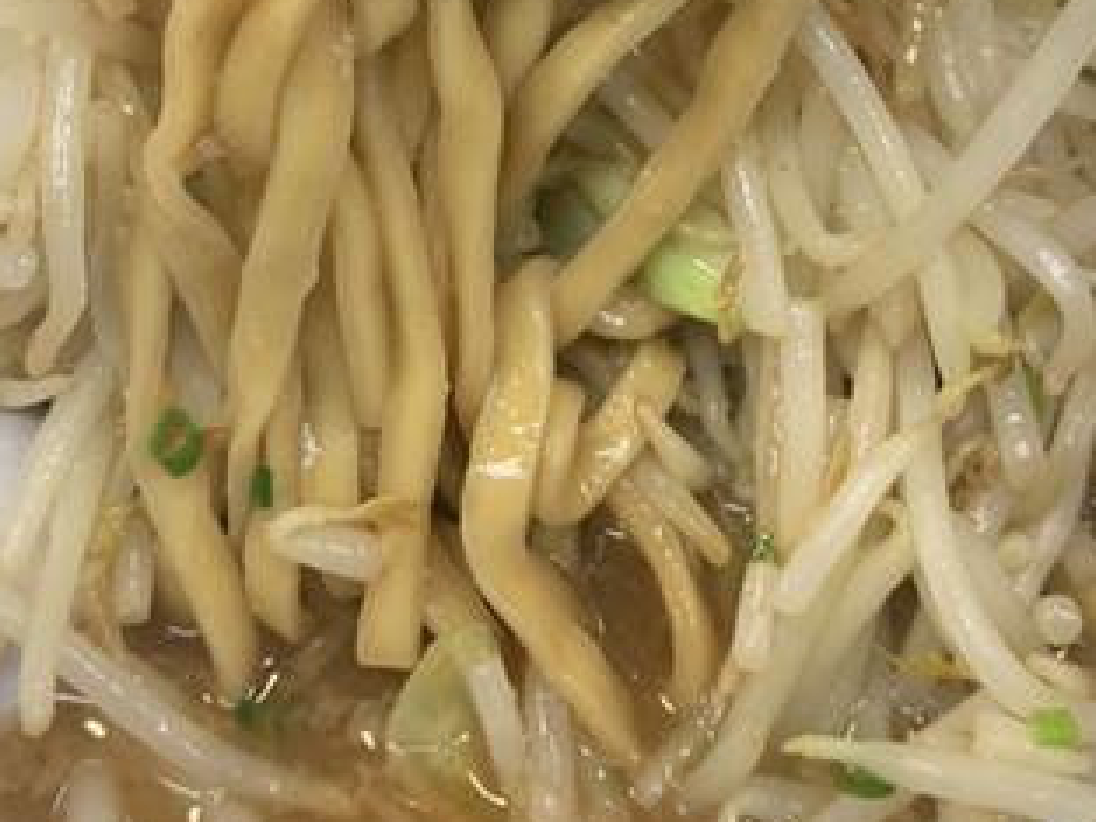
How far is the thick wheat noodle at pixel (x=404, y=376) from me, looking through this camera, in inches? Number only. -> 13.7
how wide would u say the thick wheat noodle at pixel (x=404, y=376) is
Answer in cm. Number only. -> 0.7
